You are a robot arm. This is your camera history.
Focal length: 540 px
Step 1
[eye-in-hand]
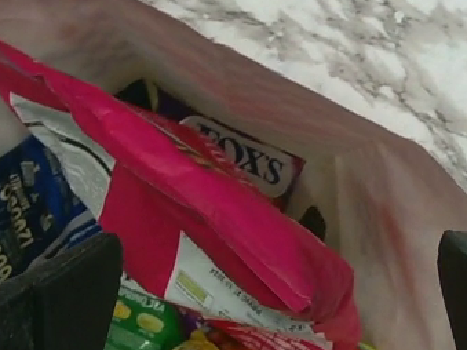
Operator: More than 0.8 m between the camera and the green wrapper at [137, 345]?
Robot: no
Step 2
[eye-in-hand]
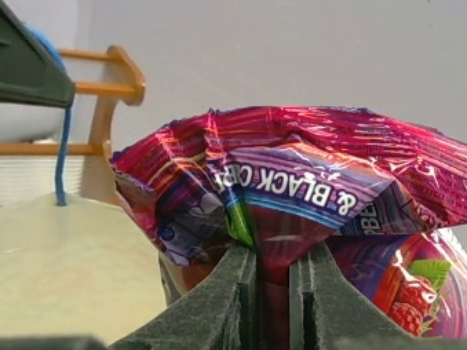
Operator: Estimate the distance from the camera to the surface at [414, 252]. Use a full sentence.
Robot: From the lens, the surface at [414, 252] is about 0.135 m away.
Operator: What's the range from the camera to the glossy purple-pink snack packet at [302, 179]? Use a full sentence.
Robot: By my estimate, the glossy purple-pink snack packet at [302, 179] is 0.120 m from the camera.
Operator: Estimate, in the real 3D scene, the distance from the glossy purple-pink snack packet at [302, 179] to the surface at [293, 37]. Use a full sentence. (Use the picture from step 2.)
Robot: Measured point to point, the glossy purple-pink snack packet at [302, 179] and the surface at [293, 37] are 0.660 m apart.
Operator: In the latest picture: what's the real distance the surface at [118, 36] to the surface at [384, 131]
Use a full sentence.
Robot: The vector from the surface at [118, 36] to the surface at [384, 131] has a length of 0.865 m.
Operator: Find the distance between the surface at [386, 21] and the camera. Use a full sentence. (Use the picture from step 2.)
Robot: The range from the camera to the surface at [386, 21] is 0.665 m.
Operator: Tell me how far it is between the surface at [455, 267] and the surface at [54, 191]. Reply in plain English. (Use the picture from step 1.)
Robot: Straight-line distance, the surface at [455, 267] to the surface at [54, 191]: 0.277 m.
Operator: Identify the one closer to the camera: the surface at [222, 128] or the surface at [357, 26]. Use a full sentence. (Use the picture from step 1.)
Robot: The surface at [222, 128] and the surface at [357, 26] differ in depth, and the closer of them is the surface at [222, 128].
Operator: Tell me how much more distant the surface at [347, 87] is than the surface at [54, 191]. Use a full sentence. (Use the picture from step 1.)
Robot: The camera's distance to the surface at [347, 87] is greater than its distance to the surface at [54, 191] by 0.111 m.
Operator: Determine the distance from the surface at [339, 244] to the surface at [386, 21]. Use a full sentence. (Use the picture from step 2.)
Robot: As the crow flies, the surface at [339, 244] to the surface at [386, 21] is 0.598 m.
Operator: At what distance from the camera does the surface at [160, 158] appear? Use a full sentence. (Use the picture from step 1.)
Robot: The estimated depth of the surface at [160, 158] from the camera is 0.164 m.
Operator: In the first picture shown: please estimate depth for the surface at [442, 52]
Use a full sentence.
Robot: Along the camera's viewing axis, the surface at [442, 52] is 0.467 m out.
